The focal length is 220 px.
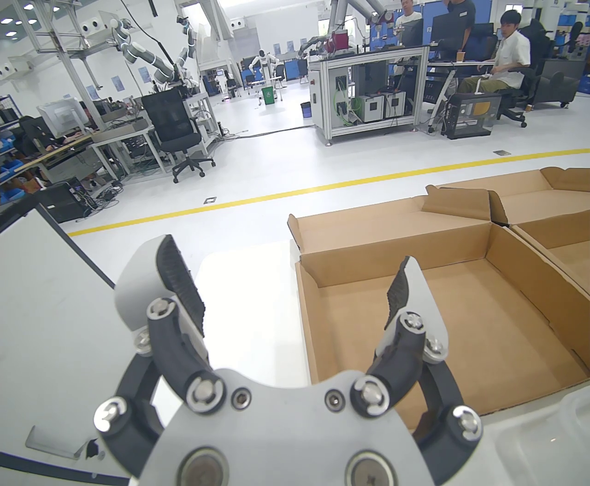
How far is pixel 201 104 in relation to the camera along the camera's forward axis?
135.61 inches

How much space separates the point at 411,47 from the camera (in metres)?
2.294

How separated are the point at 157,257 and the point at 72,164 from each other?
4.226 meters

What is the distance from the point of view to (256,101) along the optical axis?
550.9cm

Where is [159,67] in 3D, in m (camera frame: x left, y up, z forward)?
(1.623, 2.254, 2.633)

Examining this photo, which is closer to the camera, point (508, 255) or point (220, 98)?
point (508, 255)

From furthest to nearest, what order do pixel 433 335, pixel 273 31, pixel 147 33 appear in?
pixel 273 31
pixel 147 33
pixel 433 335

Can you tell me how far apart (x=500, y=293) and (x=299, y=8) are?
6068mm

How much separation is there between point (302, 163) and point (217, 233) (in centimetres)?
137.2

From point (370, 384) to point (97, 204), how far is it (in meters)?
3.682

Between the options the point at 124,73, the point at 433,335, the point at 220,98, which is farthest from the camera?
the point at 220,98

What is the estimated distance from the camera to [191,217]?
2057mm

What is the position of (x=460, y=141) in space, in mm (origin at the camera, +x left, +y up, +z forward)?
(-1917, 1153, 2334)

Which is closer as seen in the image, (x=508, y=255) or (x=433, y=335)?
(x=433, y=335)

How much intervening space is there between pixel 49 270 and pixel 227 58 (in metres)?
7.042

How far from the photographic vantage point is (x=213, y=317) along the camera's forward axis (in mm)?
374

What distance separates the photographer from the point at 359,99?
2741mm

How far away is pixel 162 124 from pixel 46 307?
301.0 centimetres

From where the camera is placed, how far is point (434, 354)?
0.250 feet

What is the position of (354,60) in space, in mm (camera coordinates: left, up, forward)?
(-724, 2018, 2299)

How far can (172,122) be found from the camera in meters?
2.666

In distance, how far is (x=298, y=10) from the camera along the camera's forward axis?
13.398ft
